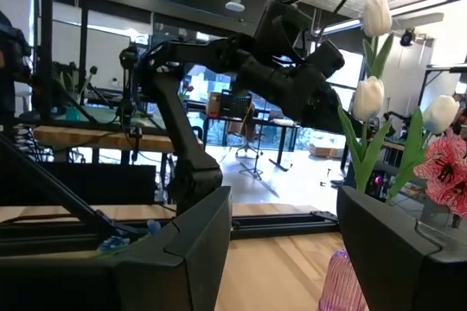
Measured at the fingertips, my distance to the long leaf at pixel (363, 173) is 24.9 cm.
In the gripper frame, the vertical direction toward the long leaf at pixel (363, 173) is down.
